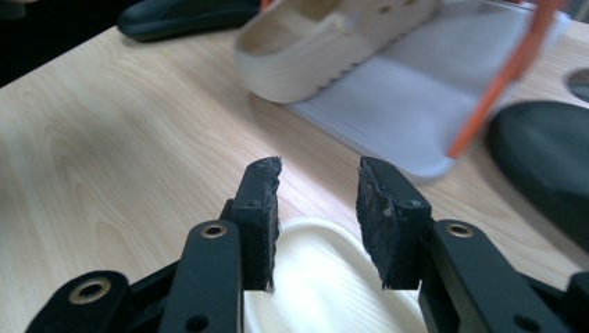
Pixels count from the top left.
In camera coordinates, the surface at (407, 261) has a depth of 3.1 in.
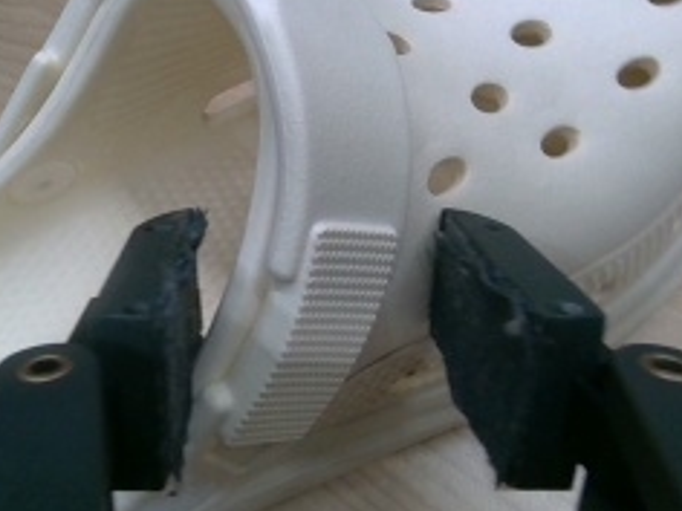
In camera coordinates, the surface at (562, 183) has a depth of 4.4 in.
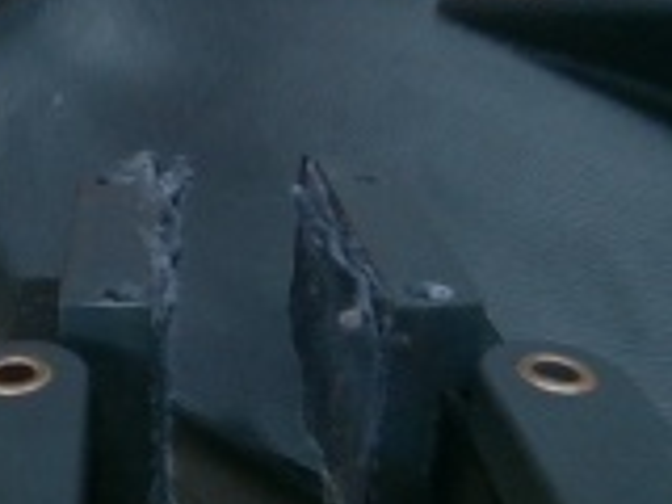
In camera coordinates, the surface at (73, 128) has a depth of 4.8 in.
